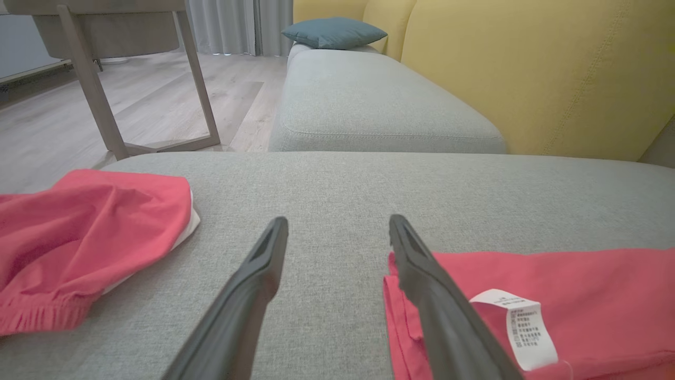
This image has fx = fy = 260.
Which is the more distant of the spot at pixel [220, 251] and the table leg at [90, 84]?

the table leg at [90, 84]

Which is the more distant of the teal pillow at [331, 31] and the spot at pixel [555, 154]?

the teal pillow at [331, 31]

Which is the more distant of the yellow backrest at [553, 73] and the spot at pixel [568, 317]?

the yellow backrest at [553, 73]

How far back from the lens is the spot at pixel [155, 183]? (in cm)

approximately 24.1 centimetres

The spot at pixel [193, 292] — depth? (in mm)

approximately 184 millimetres

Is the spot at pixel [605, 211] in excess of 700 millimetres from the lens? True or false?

false

